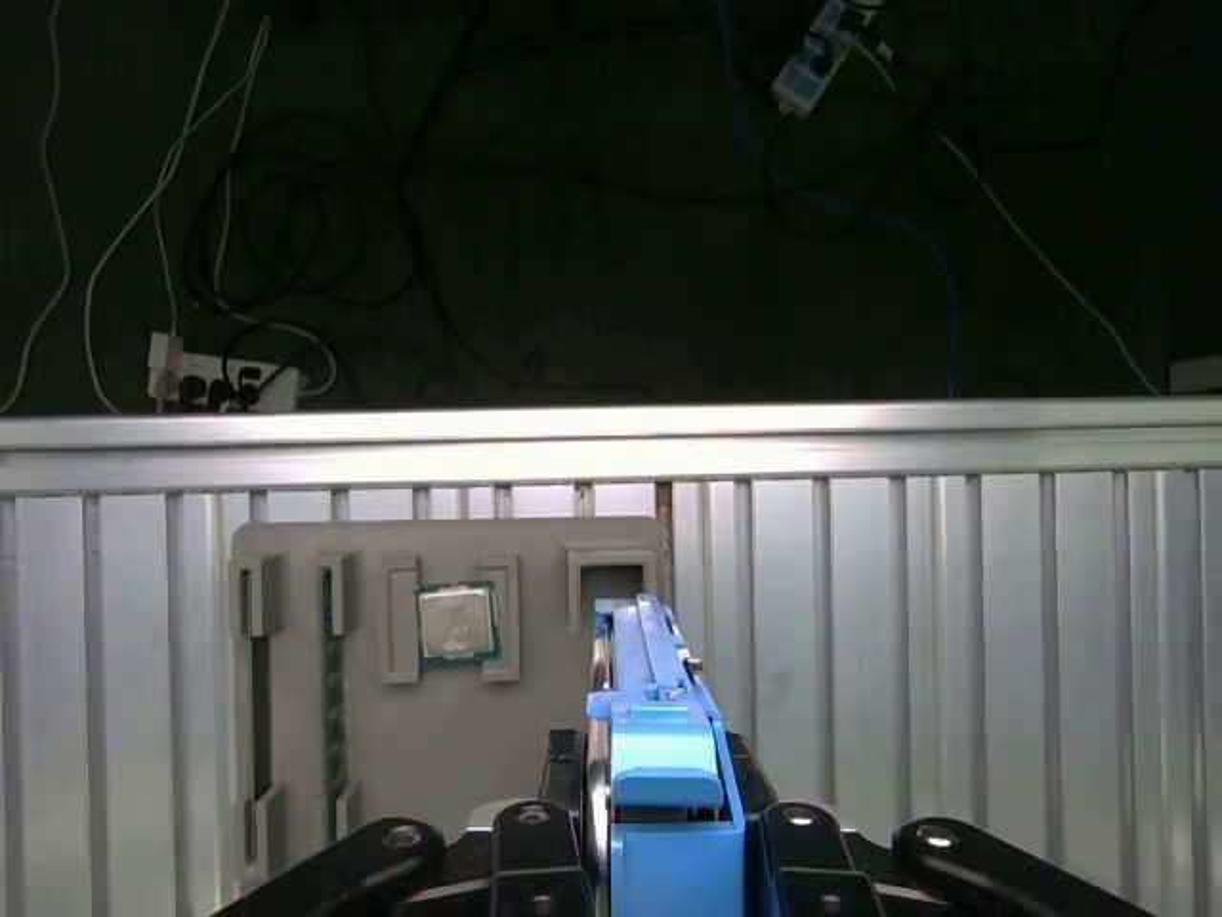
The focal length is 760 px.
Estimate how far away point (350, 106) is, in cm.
117.2
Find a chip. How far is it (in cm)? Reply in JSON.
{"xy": [455, 619], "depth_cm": 34.9}
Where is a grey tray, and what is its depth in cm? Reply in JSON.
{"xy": [537, 705], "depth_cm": 36.2}
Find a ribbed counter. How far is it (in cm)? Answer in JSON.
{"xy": [953, 669], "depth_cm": 38.2}
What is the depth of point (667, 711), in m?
0.135
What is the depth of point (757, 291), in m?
1.214
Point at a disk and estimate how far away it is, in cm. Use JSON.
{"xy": [648, 661], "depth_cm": 16.8}
